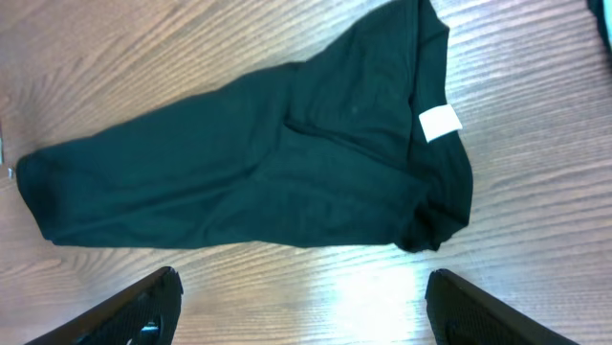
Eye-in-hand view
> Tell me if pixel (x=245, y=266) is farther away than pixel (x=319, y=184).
Yes
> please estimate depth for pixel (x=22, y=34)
Approx. 47 cm
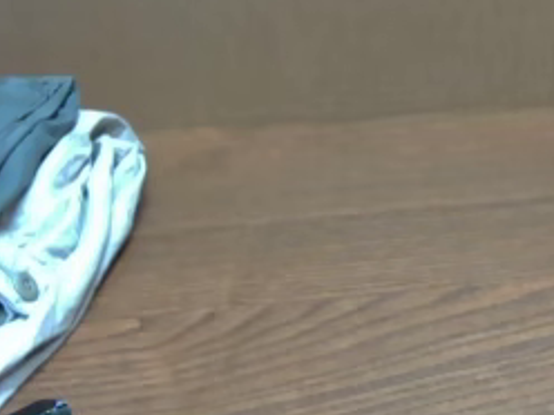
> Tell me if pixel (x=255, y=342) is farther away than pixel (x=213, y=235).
No
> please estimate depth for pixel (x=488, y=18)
Approx. 58 cm
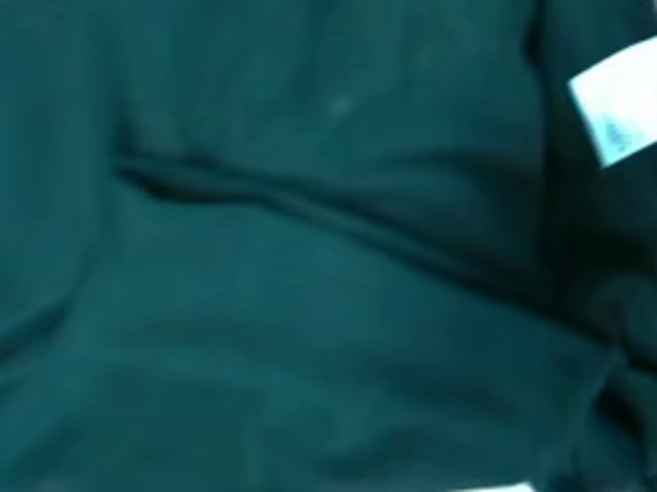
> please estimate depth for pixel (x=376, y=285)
Approx. 24 cm
